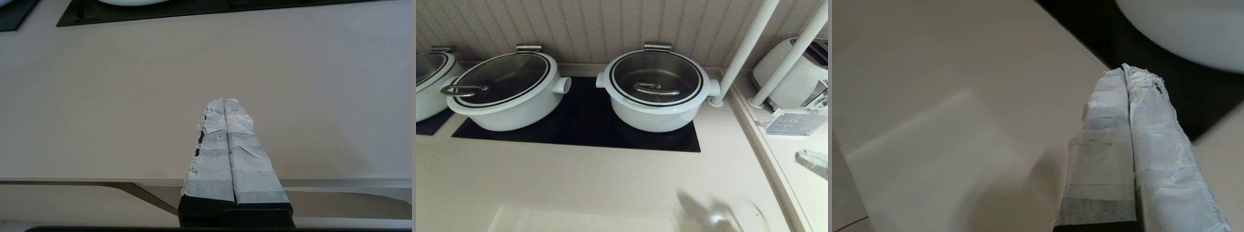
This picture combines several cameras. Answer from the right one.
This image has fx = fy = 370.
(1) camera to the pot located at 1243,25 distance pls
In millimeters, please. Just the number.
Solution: 312
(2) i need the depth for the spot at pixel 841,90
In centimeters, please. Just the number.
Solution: 42.4
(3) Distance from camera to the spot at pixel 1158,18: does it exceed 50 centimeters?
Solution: no
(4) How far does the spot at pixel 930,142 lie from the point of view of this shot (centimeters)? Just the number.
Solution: 36.8
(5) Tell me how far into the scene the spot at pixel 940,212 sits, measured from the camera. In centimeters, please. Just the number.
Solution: 32.4
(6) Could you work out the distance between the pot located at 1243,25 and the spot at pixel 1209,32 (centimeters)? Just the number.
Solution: 3.3
